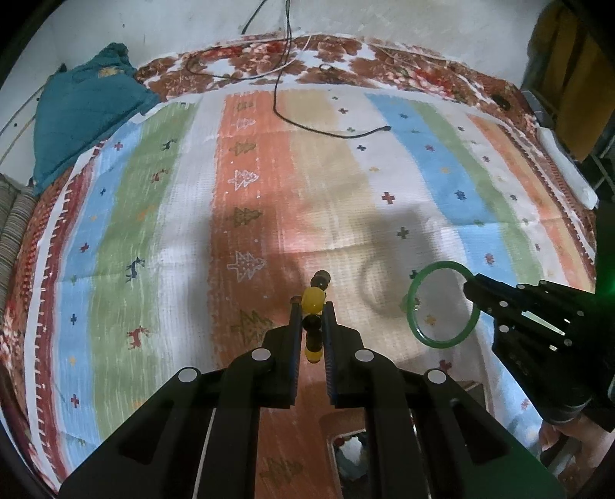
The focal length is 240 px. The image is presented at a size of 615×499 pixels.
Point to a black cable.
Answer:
(321,132)

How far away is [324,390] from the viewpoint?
19.5 centimetres

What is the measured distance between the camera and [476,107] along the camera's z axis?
552 mm

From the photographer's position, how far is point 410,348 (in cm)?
21.9

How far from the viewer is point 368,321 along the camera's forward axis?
0.231 meters

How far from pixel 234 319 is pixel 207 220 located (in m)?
0.126

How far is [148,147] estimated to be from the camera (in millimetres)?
327

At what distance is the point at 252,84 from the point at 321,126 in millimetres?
246

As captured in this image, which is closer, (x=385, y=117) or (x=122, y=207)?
(x=122, y=207)

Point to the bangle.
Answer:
(418, 331)

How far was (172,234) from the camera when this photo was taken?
0.250 meters

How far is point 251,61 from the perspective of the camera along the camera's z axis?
1.580 feet

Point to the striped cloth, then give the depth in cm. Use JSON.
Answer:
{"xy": [269, 200], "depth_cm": 28.9}

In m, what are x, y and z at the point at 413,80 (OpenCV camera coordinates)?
(0.316, -0.537, 0.539)

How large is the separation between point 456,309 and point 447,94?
713mm

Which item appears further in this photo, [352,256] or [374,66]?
[374,66]

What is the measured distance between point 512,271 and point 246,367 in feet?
1.289

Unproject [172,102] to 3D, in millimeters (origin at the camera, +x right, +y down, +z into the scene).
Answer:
(-322, -348, 392)

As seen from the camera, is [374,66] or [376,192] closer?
[376,192]

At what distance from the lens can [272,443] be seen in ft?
0.527
